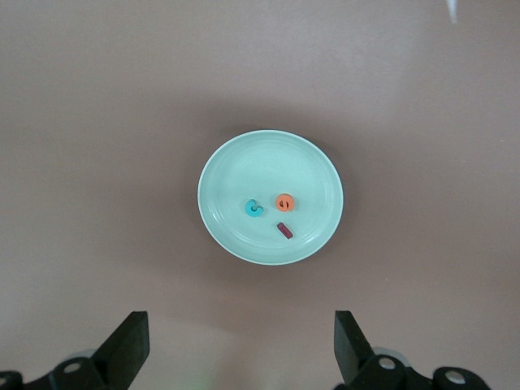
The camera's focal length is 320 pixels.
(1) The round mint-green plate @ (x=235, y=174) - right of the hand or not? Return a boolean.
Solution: False
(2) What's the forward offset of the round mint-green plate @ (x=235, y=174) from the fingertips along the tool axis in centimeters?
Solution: 28.2 cm.
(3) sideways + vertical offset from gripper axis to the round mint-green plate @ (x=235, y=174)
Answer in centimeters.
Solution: 2.8 cm left / 7.2 cm up.
